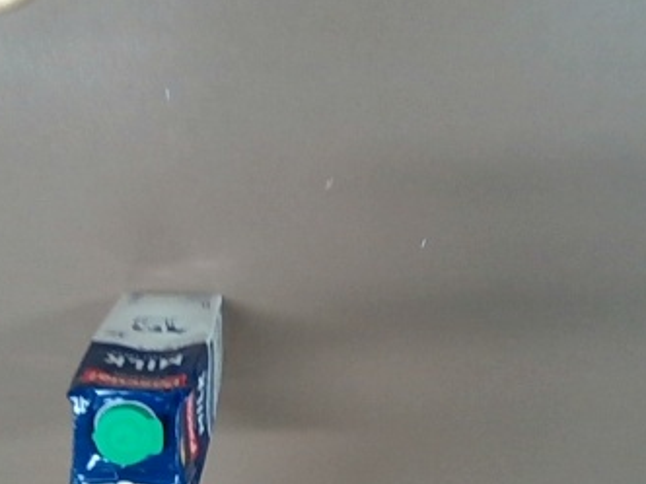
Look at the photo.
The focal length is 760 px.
Q: Quick one: depth of the spot at pixel (454, 352)? Answer in a sentence.
A: The picture puts the spot at pixel (454, 352) at a depth of 0.589 meters.
Q: What's the distance from my viewpoint to the spot at pixel (627, 140)? Answer in a sentence.
A: Measured from the camera, the spot at pixel (627, 140) is 0.565 meters away.
Q: How far away from the viewer does the spot at pixel (337, 148) sit? Answer in a sentence.
A: The z-distance from the camera to the spot at pixel (337, 148) is 0.551 meters.
Q: Say the depth of the spot at pixel (86, 302). Answer in a sentence.
A: Along the camera's viewing axis, the spot at pixel (86, 302) is 0.560 meters out.
Q: Based on this photo, what's the distance between the spot at pixel (339, 381) and the spot at pixel (232, 18)? Answer in a sentence.
A: A string stretched from the spot at pixel (339, 381) to the spot at pixel (232, 18) would measure 0.279 meters.
Q: Depth reading at the spot at pixel (232, 18)? Answer in a sentence.
A: The estimated depth of the spot at pixel (232, 18) from the camera is 0.528 meters.
